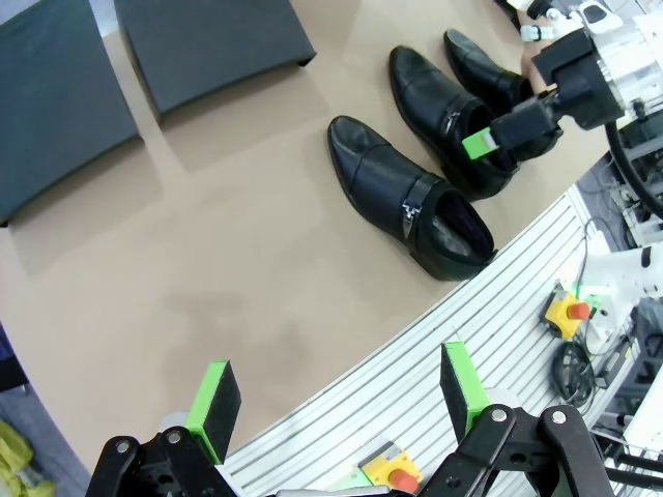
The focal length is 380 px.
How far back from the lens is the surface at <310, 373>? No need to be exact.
45cm
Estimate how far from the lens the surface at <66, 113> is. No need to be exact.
33cm
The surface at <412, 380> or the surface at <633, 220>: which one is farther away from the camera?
The surface at <633, 220>
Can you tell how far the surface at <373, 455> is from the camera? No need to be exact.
59cm
